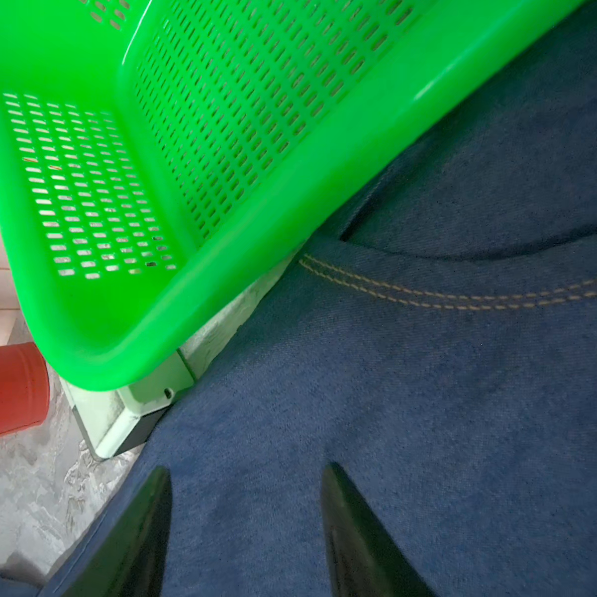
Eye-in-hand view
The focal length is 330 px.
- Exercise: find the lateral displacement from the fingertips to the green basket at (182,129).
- 4.6 cm to the left
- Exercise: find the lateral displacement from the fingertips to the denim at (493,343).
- 9.3 cm to the right
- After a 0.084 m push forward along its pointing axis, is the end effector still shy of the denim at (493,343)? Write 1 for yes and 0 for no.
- 0
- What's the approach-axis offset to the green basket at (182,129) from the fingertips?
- about 17.7 cm
